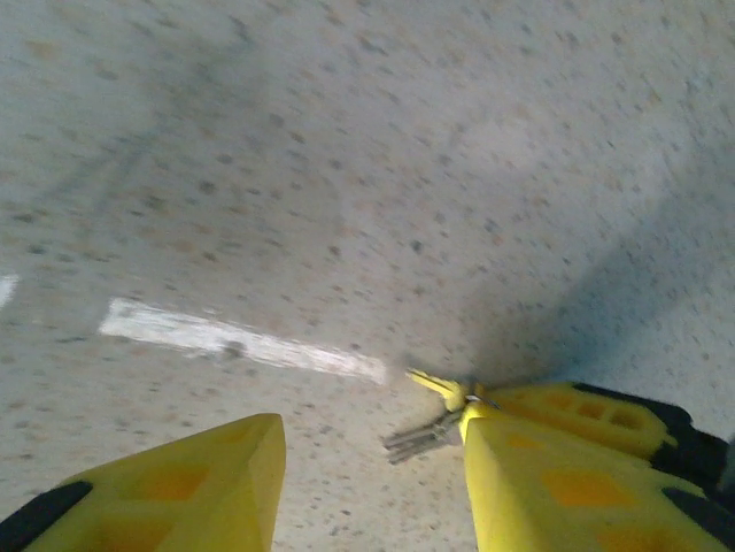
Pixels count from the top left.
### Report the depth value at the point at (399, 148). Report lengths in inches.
about 5 in

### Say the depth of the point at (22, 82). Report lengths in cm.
about 10 cm

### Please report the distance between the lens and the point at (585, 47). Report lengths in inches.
about 5 in

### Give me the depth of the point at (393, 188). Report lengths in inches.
about 5 in

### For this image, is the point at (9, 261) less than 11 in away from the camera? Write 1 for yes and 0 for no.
1

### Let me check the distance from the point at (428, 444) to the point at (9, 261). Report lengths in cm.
about 15 cm

